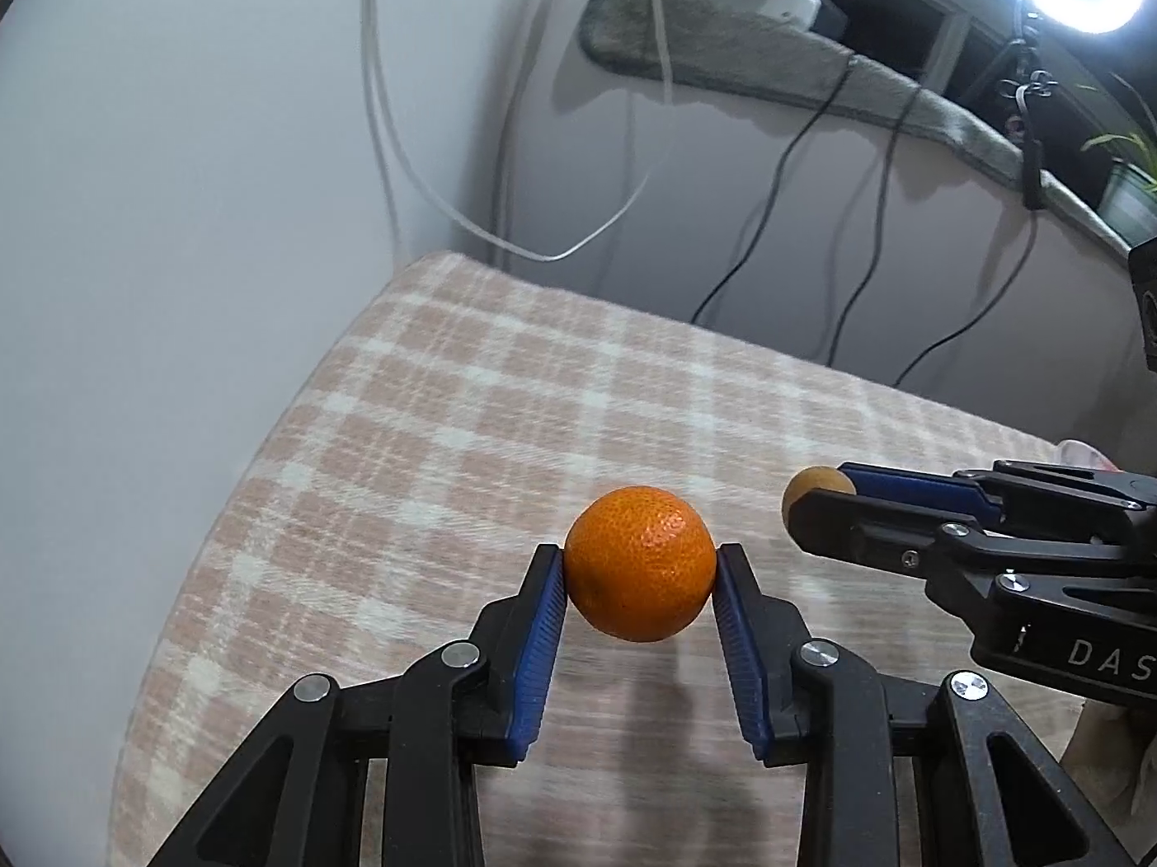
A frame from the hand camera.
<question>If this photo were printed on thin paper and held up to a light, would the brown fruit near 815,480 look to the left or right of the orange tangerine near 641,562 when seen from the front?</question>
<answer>Right.</answer>
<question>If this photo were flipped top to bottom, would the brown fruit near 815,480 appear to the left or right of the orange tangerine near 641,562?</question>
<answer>Right.</answer>
